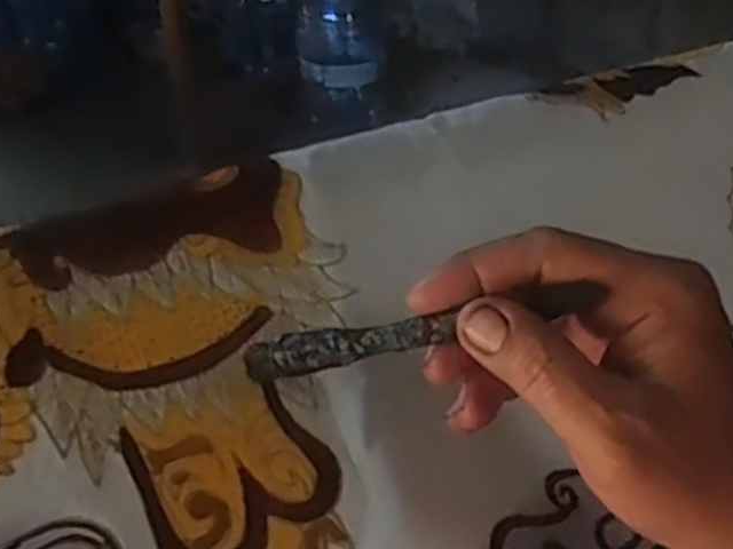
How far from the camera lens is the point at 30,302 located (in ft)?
1.258

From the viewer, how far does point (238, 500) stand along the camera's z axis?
0.350 m

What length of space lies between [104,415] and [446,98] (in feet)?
7.894

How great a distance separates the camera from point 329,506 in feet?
1.163

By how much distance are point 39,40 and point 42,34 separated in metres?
0.025

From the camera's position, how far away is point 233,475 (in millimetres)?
356

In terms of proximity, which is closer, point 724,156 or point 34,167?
point 724,156

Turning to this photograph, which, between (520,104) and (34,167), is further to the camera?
(34,167)

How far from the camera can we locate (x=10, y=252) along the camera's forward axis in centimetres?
39.5

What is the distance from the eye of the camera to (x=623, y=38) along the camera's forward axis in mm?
2250

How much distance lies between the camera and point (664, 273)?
29.2cm

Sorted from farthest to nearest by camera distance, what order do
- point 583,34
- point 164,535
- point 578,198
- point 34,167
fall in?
point 583,34
point 34,167
point 578,198
point 164,535

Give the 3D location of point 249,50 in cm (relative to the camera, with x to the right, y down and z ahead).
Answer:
(-32.7, -62.4, 244.1)

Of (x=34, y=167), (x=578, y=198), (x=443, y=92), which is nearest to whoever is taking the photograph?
(x=578, y=198)

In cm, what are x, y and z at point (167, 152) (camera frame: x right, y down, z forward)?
(-53.3, -32.7, 234.8)

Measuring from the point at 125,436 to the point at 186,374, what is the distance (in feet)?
0.123

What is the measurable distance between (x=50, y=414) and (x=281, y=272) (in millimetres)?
122

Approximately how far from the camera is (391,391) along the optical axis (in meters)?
0.386

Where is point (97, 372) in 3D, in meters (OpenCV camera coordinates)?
(-0.114, 0.041, 0.371)

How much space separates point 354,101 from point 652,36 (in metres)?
0.770

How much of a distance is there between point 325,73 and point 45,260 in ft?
6.053

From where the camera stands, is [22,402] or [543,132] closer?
[22,402]

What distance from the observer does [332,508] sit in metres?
0.354
